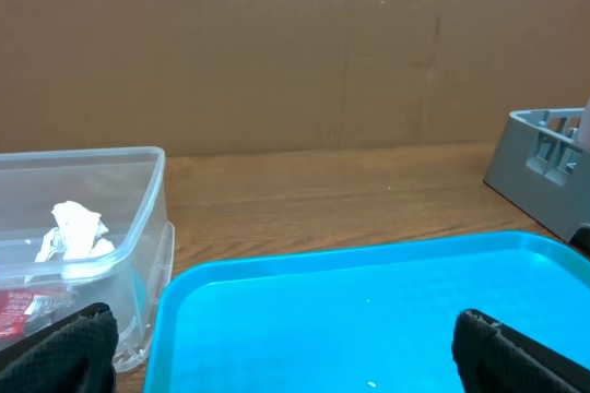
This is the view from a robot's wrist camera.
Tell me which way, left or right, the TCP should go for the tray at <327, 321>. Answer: right
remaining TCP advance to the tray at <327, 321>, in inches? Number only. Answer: 6.0
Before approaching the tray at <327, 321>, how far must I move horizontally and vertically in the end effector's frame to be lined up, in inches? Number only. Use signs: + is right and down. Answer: (1.4, 6.1)
